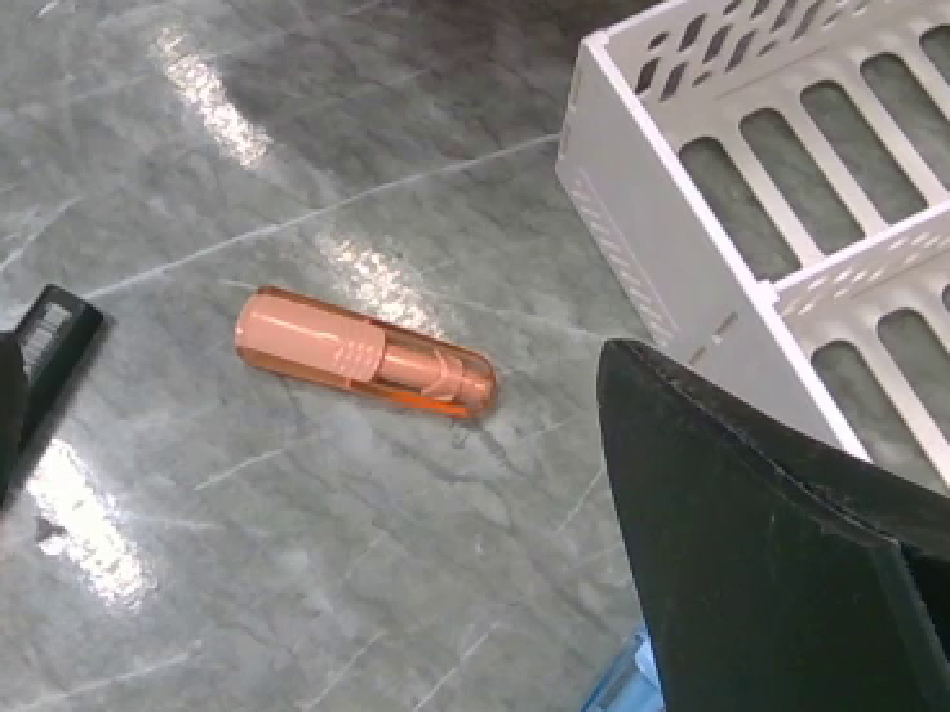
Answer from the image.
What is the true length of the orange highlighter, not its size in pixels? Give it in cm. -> 8.5 cm
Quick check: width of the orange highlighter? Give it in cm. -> 2.4 cm
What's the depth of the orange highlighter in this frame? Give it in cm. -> 33.0 cm
